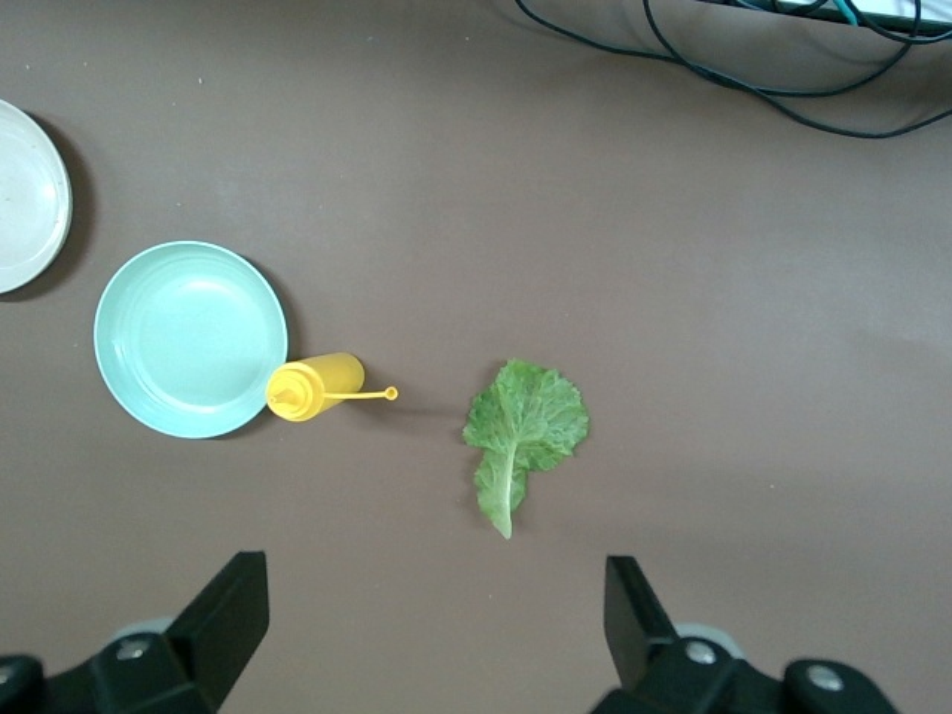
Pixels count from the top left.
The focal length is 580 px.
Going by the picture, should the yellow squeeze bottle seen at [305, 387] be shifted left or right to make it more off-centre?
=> left
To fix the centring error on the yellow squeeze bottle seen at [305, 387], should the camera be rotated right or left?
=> left
